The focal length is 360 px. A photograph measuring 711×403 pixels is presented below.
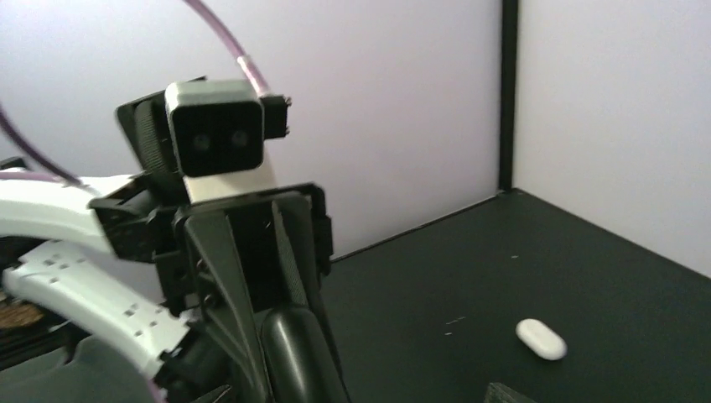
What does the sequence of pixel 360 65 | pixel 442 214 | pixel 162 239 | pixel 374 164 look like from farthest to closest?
pixel 442 214, pixel 374 164, pixel 360 65, pixel 162 239

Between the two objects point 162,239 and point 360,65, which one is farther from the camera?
point 360,65

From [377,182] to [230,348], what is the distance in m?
0.68

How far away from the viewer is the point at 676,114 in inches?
22.03

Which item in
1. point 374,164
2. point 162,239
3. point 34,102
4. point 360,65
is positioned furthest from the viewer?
point 374,164

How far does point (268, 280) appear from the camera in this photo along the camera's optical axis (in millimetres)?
195

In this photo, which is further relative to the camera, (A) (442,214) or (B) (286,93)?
(A) (442,214)

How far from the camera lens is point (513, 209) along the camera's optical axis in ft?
2.71

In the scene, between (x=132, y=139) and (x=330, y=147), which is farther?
(x=330, y=147)

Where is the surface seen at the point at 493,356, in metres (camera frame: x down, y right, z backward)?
(0.218, 0.202, -0.513)

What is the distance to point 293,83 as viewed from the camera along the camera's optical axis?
683mm

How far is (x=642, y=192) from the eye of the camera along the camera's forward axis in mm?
647

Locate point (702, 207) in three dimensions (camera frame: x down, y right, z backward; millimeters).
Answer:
(8, 555, -568)

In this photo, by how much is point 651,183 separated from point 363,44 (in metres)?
0.58

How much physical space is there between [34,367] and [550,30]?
3.797 ft

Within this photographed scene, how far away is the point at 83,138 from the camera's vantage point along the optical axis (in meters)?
0.59

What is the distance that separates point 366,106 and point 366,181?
0.549 ft

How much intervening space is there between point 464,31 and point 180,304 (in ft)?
2.57

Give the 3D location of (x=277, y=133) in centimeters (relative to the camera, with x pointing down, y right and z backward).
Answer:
(-3.7, -3.9, -19.5)

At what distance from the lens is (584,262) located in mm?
643

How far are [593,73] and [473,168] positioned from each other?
0.33m

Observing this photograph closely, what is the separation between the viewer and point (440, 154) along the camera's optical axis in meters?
0.87

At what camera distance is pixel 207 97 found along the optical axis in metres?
0.16
